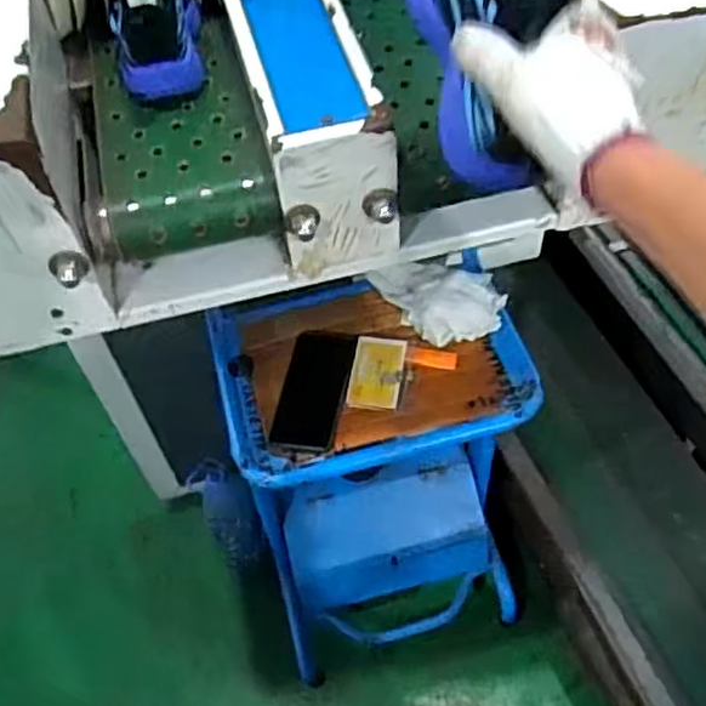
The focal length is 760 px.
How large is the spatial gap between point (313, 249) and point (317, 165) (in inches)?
3.53

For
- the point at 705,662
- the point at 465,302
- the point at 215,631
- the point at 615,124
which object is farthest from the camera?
the point at 215,631

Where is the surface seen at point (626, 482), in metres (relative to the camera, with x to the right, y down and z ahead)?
(0.493, 0.233, 1.348)

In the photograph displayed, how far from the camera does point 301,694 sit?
4.130ft

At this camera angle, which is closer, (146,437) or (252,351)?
(252,351)

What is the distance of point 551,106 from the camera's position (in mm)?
431

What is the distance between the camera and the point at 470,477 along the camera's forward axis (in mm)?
1230

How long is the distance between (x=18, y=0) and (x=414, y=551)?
924 mm

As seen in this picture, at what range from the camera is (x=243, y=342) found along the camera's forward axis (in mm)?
972

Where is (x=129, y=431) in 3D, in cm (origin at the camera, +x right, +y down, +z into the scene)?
(-36.4, 12.8, 124.7)

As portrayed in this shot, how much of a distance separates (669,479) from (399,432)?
0.690 metres

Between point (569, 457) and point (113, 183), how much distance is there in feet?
3.349

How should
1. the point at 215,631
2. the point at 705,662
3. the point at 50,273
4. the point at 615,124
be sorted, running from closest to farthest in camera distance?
the point at 615,124 < the point at 50,273 < the point at 705,662 < the point at 215,631

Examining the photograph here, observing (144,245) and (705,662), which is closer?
(144,245)

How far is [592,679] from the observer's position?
1249 mm

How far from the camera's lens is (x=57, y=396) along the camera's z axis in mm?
1616

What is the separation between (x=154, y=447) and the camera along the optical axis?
4.153ft

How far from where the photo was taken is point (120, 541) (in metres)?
1.467

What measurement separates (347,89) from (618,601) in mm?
858

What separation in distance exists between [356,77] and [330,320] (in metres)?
0.379

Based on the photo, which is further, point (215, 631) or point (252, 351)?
point (215, 631)

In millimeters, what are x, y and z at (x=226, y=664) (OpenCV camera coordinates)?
(-220, 542, 1317)

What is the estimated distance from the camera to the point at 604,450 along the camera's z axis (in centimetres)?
137.4
